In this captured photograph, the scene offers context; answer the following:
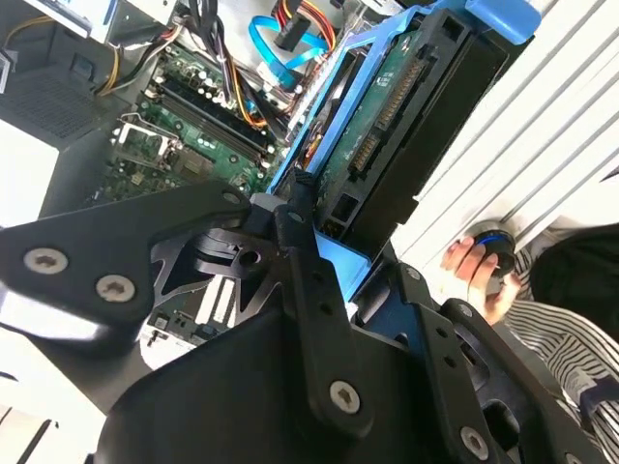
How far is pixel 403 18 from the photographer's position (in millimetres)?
134

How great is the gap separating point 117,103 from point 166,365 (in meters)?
0.453

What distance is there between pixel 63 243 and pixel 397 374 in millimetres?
72

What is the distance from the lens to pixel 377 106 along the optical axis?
12.4 centimetres

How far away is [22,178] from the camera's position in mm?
341

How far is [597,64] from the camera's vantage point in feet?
1.387

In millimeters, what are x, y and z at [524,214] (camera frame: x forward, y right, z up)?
(526, 300, 22)

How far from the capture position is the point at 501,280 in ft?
1.731

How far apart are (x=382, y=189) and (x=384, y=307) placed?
3.7 centimetres

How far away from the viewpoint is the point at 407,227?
0.542 meters

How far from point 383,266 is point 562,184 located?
1.598 feet

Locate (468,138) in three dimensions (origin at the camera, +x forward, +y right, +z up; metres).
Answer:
(0.472, 0.199, 0.113)

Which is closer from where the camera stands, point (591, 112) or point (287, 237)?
point (287, 237)

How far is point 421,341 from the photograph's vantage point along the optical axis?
89 mm

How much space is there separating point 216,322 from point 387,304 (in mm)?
409

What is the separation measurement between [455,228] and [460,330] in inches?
18.11

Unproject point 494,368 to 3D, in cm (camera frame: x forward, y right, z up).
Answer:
(10.2, 5.0, -3.7)

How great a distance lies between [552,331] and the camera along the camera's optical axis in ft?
2.678

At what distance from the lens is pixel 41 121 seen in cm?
33.9

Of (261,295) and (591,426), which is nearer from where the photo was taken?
(261,295)

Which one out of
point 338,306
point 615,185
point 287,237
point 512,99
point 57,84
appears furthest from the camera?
point 615,185

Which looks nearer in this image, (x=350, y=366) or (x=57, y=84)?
(x=350, y=366)

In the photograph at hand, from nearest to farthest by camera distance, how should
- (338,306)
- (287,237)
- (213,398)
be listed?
(213,398), (338,306), (287,237)
